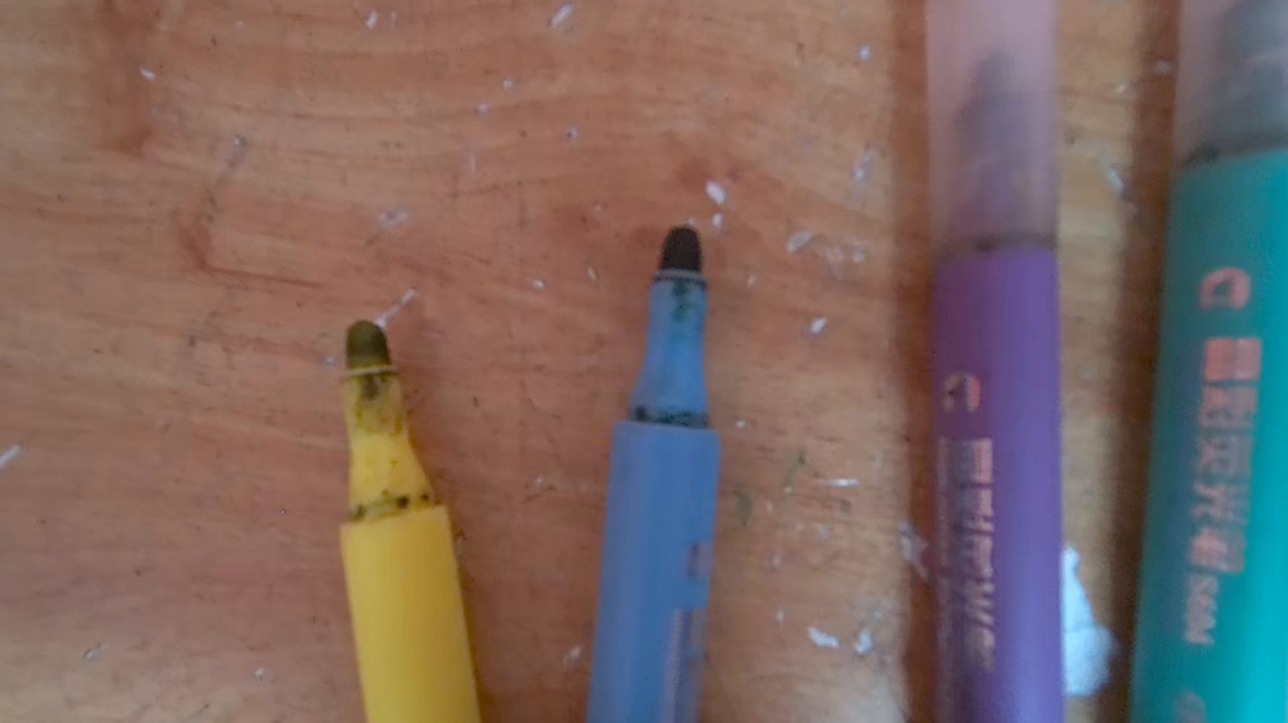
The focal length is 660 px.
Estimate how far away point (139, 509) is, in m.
0.10
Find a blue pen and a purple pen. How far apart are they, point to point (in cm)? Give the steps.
Blue pen: at (662, 482), depth ≈ 8.6 cm
Purple pen: at (995, 10), depth ≈ 8.7 cm
Difference in the image plane ≈ 7.3 cm
Depth difference = 8.7 - 8.6 = 0.1 cm
Total distance = √(difference in the image plane² + depth difference²) = √(7.3² + 0.1²) = 7.3 cm
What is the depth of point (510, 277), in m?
0.10
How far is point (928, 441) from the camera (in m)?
0.10
